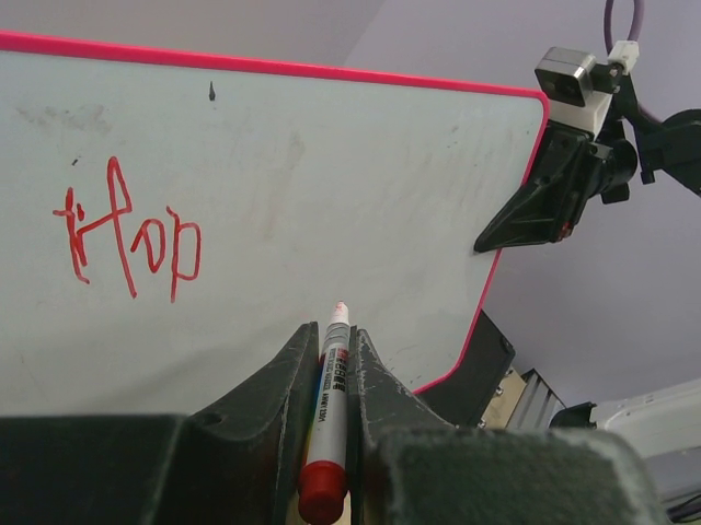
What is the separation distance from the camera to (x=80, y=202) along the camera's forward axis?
6.80 inches

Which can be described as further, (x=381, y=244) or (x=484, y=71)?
(x=484, y=71)

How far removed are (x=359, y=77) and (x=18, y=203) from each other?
164 millimetres

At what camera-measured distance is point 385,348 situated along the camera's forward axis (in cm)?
35.2

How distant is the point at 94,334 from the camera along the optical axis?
201 millimetres

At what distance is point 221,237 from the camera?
0.716ft

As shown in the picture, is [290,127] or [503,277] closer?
[290,127]

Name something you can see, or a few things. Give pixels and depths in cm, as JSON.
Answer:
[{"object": "board", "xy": [328, 164], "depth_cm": 23.7}]

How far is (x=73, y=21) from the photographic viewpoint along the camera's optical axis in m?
0.505

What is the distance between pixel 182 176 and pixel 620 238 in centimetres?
71.9

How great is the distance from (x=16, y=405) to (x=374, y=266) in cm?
20.7

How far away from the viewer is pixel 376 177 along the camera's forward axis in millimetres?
263

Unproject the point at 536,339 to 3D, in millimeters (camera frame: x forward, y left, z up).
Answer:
(814, -342, -141)

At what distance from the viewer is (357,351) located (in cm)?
12.0

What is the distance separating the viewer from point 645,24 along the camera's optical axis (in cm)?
61.4

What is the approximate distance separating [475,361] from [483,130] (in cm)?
39.2

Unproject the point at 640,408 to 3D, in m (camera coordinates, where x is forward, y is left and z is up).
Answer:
(0.458, -0.306, -0.155)

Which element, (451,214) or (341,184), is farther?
(451,214)
